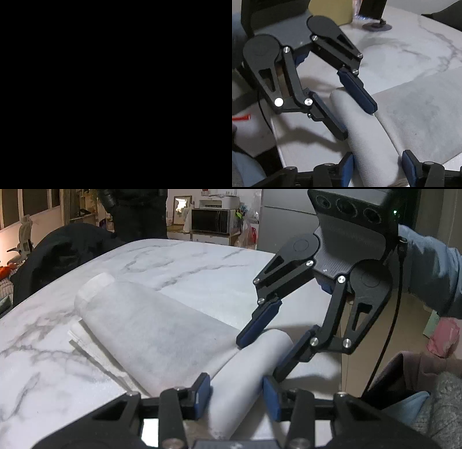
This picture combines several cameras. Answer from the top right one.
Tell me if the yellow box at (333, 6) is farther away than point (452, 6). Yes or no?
no
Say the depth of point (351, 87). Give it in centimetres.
It's roughly 19.0 centimetres from the lens.
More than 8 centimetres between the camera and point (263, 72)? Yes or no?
yes
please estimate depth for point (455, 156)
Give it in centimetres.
The depth is 15.0 centimetres.
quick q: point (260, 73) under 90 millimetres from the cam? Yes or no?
no
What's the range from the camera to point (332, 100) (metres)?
It's roughly 0.199 metres from the lens.
